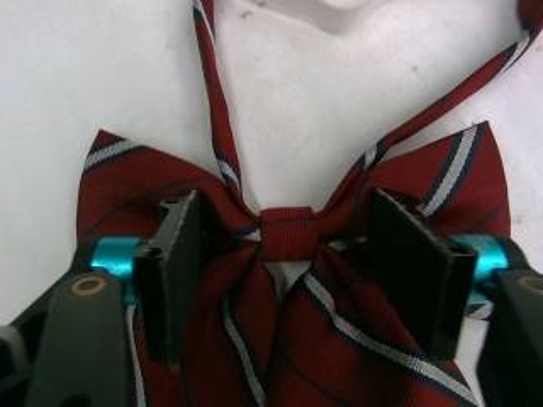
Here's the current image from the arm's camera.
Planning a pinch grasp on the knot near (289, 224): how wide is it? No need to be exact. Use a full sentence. The width across the knot near (289, 224) works out to 14 millimeters.
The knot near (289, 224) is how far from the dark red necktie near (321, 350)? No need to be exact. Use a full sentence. The knot near (289, 224) lies at a distance from the dark red necktie near (321, 350) of about 31 millimeters.
